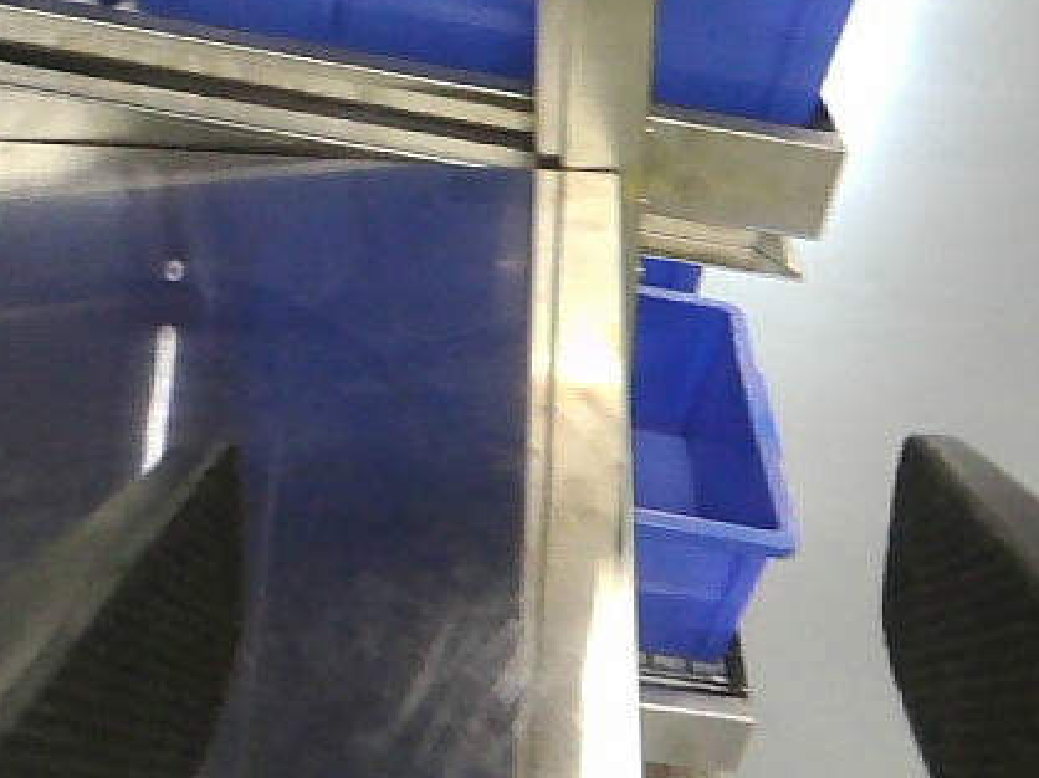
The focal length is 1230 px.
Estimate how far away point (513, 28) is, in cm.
77.9
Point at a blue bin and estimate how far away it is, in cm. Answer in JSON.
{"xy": [697, 523], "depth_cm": 113.9}
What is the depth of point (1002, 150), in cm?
245.3
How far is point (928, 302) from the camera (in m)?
2.008
